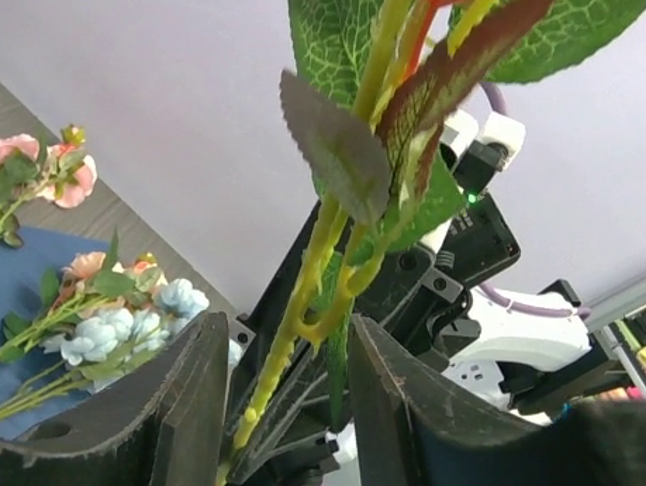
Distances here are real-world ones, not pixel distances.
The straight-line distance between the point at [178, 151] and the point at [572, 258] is 59.1 cm.
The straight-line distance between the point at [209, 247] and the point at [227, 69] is 27.5 cm.
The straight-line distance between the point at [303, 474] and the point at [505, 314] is 27.5 cm.
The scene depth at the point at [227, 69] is 73.8 cm.
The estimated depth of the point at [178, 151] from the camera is 79.7 cm.
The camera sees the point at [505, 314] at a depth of 46.0 cm.
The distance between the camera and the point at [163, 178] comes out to 81.8 cm.
